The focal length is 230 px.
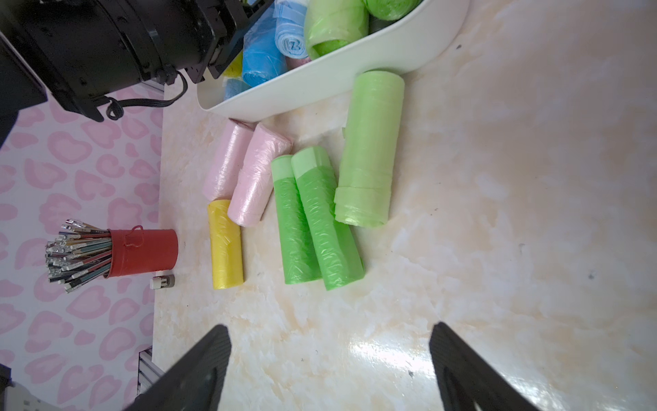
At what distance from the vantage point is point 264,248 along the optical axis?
14.06 inches

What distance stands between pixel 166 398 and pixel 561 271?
23.5 centimetres

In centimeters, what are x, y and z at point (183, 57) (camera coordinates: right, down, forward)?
(-12.4, -12.1, 20.1)

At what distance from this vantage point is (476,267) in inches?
7.63

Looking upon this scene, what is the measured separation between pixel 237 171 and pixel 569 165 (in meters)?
0.369

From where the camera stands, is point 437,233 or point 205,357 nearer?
point 205,357

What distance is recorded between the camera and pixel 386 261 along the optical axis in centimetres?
24.1

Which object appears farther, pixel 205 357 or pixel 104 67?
pixel 104 67

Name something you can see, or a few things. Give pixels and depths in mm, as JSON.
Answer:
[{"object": "table", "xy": [498, 249], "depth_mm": 186}]

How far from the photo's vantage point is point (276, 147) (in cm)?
30.5

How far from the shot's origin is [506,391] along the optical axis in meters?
0.061

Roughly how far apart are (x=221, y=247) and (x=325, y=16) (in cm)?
31.3

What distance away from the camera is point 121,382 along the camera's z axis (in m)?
0.608

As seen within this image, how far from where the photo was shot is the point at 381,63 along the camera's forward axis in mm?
210

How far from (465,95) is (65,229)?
694mm

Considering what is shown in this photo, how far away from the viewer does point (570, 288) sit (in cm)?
16.1

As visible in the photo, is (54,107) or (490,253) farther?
(54,107)

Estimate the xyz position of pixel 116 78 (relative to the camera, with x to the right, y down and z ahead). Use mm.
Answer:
(-159, -90, 174)
